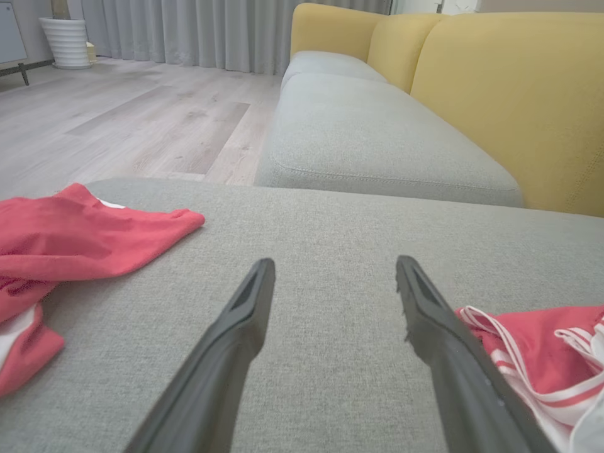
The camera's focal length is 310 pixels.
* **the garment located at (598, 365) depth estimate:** 6in.
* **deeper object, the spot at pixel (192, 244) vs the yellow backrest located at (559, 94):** The yellow backrest located at (559, 94).
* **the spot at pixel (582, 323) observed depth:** 7in.
